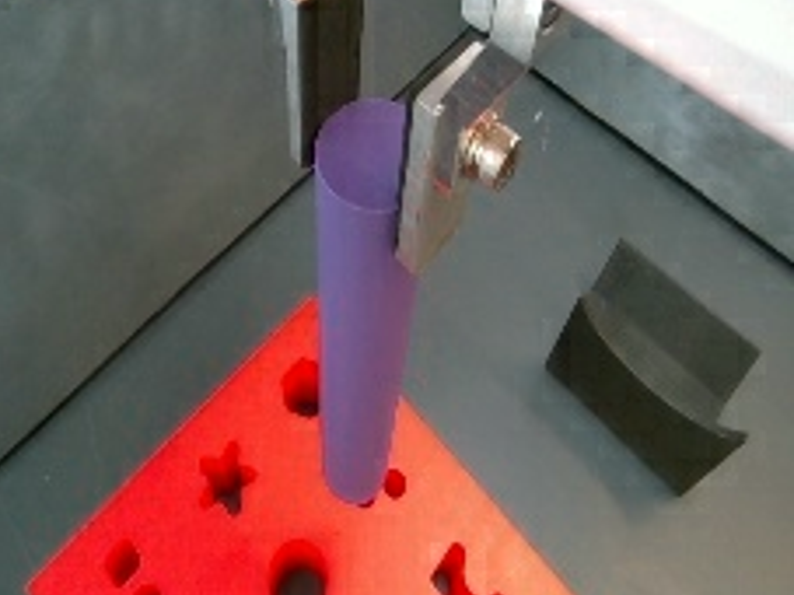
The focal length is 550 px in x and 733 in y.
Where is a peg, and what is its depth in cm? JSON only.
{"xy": [365, 292], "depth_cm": 16.4}
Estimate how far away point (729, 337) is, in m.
0.420
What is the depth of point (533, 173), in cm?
53.9
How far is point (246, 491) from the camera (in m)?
0.342
